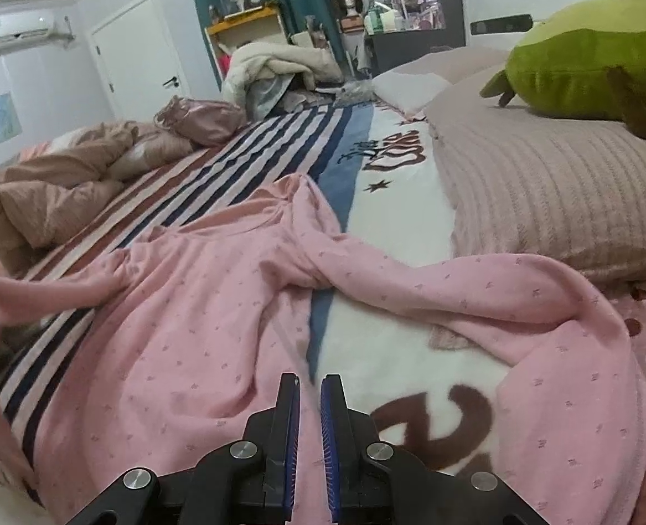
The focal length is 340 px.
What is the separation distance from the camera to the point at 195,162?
3.219 ft

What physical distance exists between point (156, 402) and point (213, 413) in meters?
0.048

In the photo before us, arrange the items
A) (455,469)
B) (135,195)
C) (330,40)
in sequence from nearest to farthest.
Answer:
(455,469)
(135,195)
(330,40)

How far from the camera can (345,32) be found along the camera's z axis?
97.94 inches

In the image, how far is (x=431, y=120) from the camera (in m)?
0.622

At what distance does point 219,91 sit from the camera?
9.364 feet

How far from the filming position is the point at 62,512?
150 mm

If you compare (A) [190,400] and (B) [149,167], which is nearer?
(A) [190,400]

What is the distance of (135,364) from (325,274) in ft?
0.583

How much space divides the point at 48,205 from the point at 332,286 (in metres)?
0.808

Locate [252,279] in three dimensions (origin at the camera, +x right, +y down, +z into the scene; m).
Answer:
(-0.060, 0.014, 0.286)

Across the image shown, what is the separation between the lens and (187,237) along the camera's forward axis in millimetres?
446

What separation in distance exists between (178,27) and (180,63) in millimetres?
393

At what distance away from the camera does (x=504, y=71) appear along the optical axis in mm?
400

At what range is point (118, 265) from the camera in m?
0.370

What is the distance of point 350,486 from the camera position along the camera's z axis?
65mm

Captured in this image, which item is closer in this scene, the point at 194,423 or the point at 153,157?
the point at 194,423

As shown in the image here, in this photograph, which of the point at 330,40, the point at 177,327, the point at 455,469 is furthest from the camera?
the point at 330,40

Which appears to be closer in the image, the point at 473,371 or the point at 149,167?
the point at 473,371

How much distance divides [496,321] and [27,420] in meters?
0.439

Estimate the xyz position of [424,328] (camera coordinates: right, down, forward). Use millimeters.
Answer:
(72, 45, 230)

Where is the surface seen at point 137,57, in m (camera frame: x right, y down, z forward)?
(-1.814, -2.147, 2.631)

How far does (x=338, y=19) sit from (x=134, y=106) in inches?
86.53
